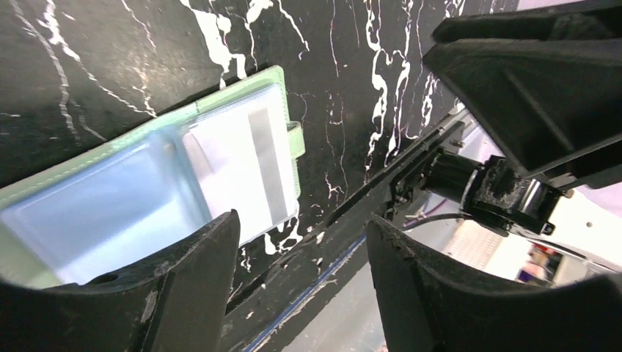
sensor-to-pixel column 218, row 152 distance	168 mm
d_depth(pixel column 293, row 279, pixel column 94, row 125)	173 mm
pixel column 589, row 70 range from camera	127 mm
depth to pixel column 539, row 72	136 mm
